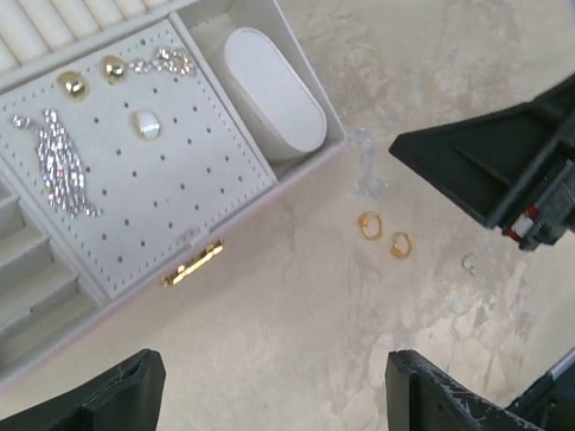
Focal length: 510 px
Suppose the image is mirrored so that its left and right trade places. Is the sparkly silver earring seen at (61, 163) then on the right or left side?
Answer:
right
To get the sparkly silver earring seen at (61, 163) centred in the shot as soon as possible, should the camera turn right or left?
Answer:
left
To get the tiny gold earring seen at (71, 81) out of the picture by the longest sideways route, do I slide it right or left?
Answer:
right
